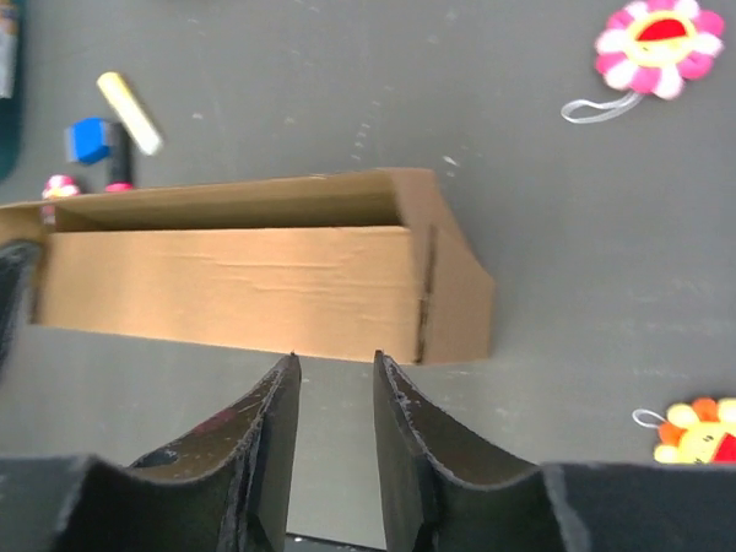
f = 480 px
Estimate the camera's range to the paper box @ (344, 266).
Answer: Depth: 21.3 centimeters.
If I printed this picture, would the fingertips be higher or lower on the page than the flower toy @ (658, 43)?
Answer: The fingertips are lower in the picture.
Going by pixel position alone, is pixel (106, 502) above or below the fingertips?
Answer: In the picture, pixel (106, 502) is below the fingertips.
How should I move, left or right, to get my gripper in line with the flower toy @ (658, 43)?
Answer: Confirmed: right.
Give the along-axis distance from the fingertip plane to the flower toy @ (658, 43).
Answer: 24.5 centimeters or so.
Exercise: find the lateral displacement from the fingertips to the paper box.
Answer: That's 0.2 centimeters to the right.
